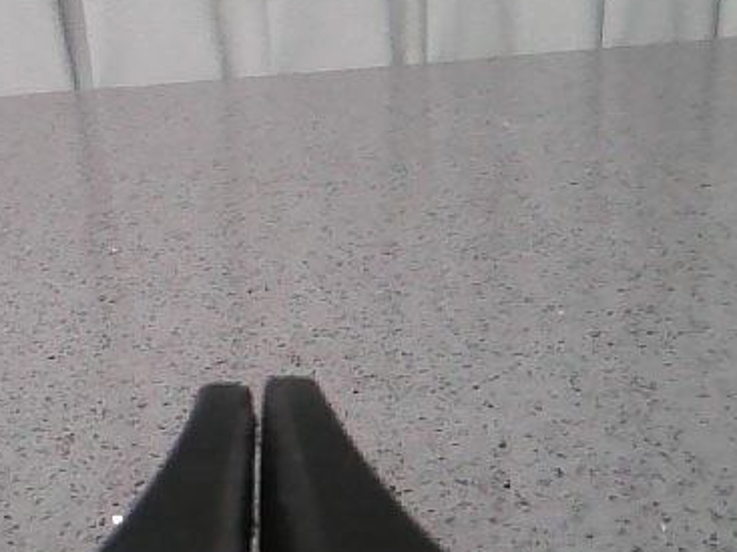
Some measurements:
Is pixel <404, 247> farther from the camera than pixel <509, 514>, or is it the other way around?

Pixel <404, 247>

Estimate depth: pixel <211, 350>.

Roughly 374 mm

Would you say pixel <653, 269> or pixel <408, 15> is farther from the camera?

Pixel <408, 15>

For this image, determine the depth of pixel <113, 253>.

Roughly 459 mm

